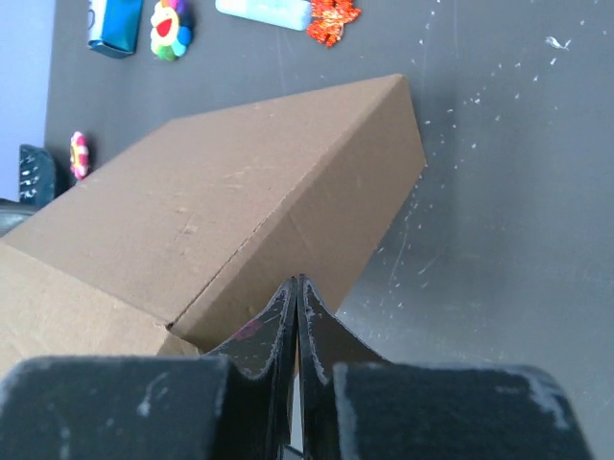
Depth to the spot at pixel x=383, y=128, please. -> 19.8 cm
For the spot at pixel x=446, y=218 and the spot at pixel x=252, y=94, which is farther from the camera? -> the spot at pixel x=252, y=94
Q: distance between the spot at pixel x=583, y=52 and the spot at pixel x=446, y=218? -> 11.7 cm
